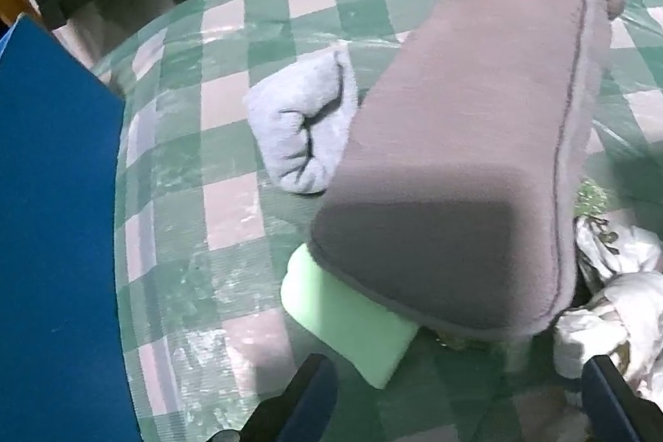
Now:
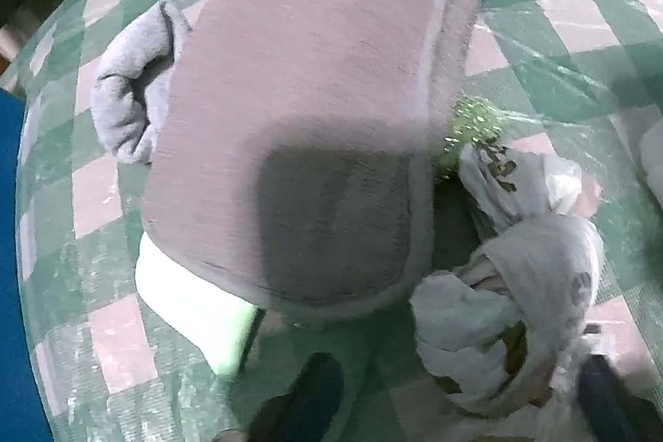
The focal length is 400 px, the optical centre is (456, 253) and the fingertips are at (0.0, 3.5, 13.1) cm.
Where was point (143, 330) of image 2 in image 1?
[287, 341]
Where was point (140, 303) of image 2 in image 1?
[285, 317]
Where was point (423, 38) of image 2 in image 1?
[564, 132]
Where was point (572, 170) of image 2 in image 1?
[653, 238]
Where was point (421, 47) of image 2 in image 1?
[563, 140]
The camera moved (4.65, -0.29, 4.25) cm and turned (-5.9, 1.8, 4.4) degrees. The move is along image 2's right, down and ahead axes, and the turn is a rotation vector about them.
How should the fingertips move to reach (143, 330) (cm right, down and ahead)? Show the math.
Same point in image 1: (287, 341)
Lens distortion: too large to triangulate
Depth ≈ 12.1 cm
Right of the camera ≈ -12.5 cm
Down from the camera ≈ 3.1 cm
Offset = (right, down, depth) − fingertips = (-12.5, 3.1, 12.1) − (0.0, 3.5, 13.1) = (-12.5, -0.4, -1.0) cm
Would closing now pinch that exact spot? no
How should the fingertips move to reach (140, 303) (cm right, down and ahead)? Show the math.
Same point in image 1: (285, 317)
Lens distortion: too large to triangulate
Depth ≈ 12.2 cm
Right of the camera ≈ -12.7 cm
Down from the camera ≈ 2.0 cm
Offset = (right, down, depth) − fingertips = (-12.7, 2.0, 12.2) − (0.0, 3.5, 13.1) = (-12.7, -1.5, -0.9) cm
Would closing now pinch that exact spot? no
